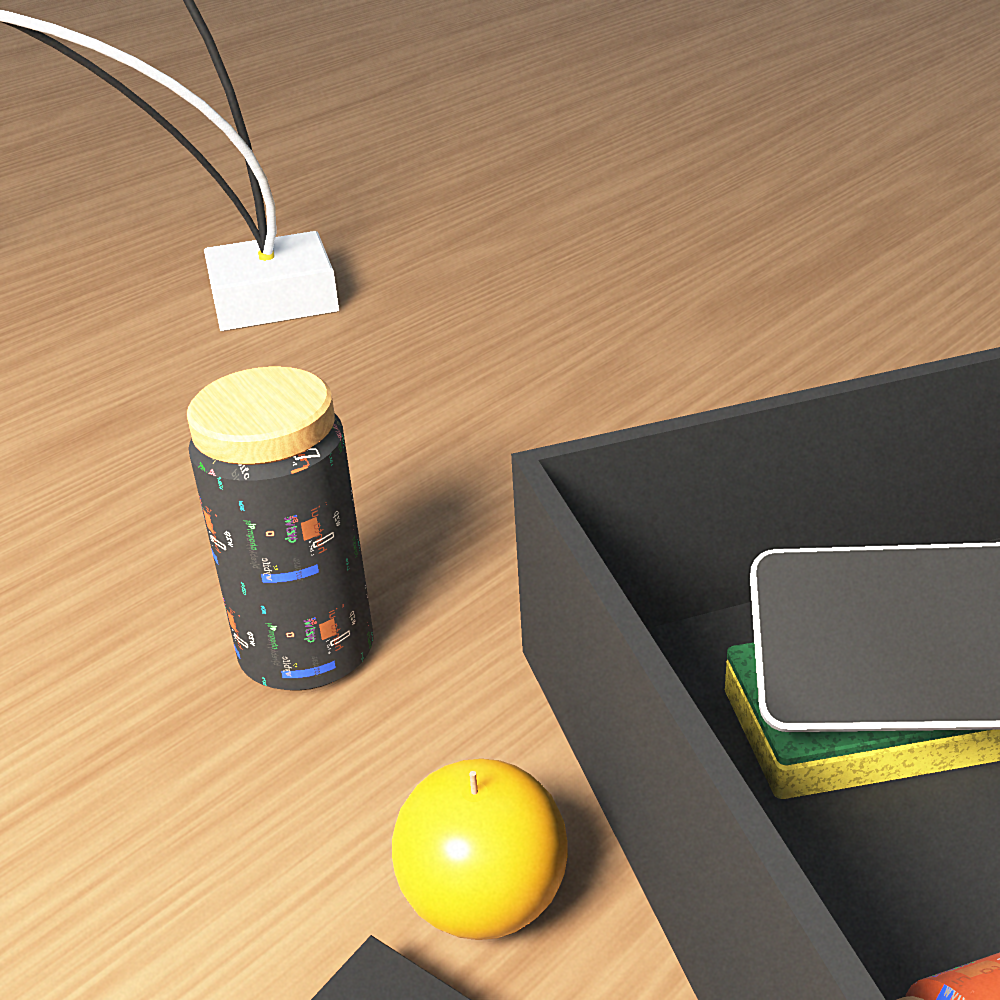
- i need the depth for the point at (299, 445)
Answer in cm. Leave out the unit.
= 53.8
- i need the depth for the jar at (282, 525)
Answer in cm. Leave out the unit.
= 55.2
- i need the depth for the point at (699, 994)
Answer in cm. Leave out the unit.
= 46.3
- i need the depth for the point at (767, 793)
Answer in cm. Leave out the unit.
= 54.2
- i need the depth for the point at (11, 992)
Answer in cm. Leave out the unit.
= 48.5
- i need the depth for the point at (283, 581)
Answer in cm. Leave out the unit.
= 56.9
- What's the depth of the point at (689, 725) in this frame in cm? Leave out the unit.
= 41.8
